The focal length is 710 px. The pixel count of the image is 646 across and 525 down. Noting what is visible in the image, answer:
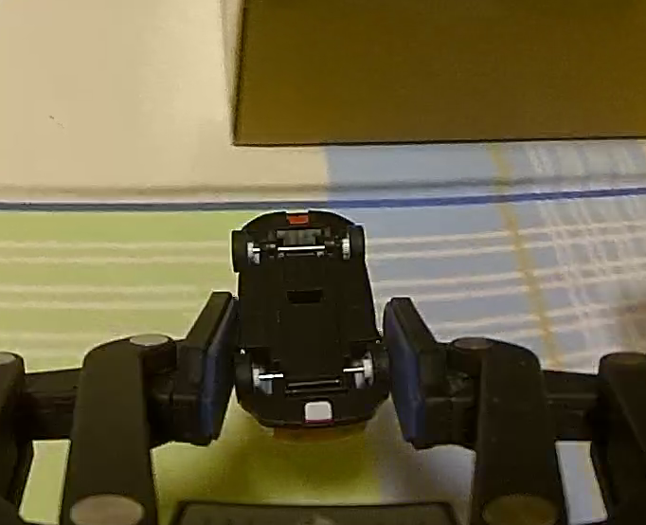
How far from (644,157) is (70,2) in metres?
0.27

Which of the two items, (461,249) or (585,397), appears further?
(461,249)

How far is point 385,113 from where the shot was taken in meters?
0.25

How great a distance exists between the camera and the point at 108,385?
91 mm

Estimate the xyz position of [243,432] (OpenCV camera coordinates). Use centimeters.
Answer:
(-2.3, 5.2, 20.8)

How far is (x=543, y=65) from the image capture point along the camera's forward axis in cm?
24.0

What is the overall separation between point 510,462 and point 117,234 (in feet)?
0.61

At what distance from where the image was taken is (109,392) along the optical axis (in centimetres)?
8.9

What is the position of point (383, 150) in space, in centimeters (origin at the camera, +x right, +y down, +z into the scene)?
(2.3, -4.3, 27.0)

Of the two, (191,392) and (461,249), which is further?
(461,249)

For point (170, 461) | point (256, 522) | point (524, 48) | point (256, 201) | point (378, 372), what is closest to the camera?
point (256, 522)

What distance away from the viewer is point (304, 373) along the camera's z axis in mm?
145

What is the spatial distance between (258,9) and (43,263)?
109 mm

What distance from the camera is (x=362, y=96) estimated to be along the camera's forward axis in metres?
0.24

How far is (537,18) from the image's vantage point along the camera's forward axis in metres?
0.22

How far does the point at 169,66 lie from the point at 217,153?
0.05 meters

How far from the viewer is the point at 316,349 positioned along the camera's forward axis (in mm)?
148

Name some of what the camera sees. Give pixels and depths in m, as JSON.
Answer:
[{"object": "black toy car", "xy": [304, 317], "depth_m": 0.153}]
